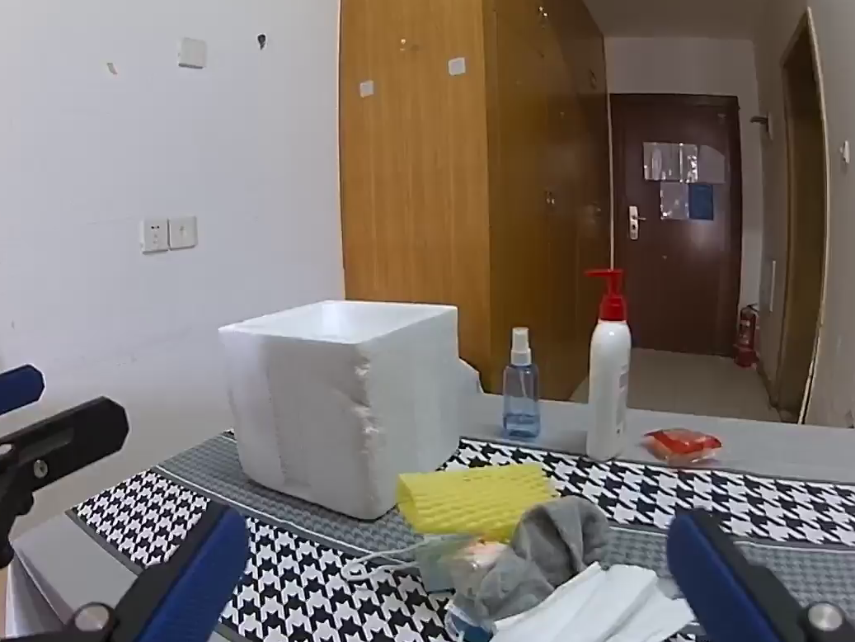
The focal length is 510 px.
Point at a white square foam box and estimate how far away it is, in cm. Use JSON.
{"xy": [343, 395], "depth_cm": 39.5}
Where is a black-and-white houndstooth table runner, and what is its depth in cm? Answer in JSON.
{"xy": [371, 641], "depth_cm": 28.5}
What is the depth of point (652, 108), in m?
3.350
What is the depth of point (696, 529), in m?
0.088
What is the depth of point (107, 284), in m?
1.014
